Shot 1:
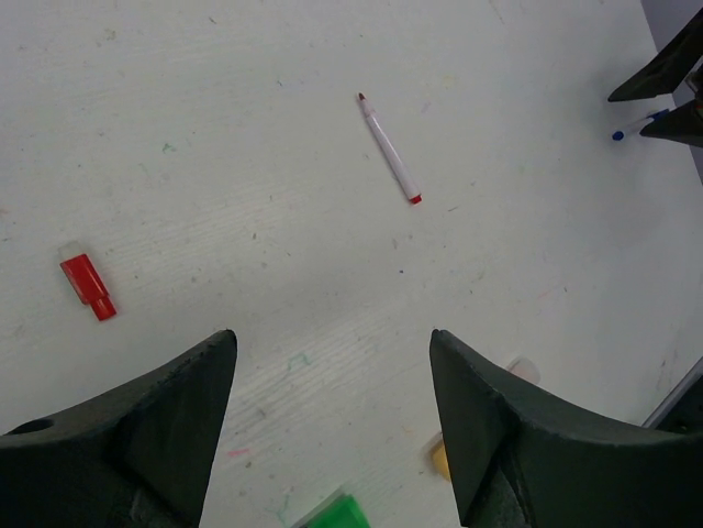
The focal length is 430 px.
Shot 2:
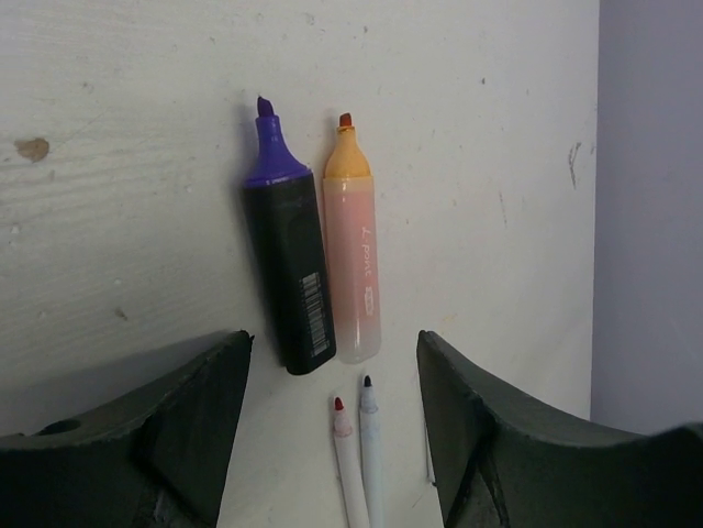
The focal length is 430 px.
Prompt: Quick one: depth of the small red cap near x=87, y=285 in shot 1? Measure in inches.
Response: Looks like 8.2 in.

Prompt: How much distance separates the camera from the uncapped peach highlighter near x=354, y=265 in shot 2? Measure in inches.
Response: About 6.9 in from the camera.

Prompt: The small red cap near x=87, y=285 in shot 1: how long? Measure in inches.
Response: Estimated 1.7 in.

